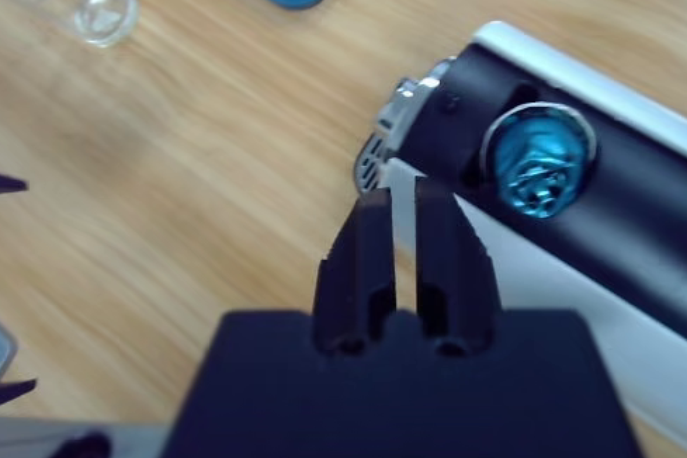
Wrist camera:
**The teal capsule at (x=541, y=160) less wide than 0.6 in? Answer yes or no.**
no

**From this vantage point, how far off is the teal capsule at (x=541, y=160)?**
128 mm

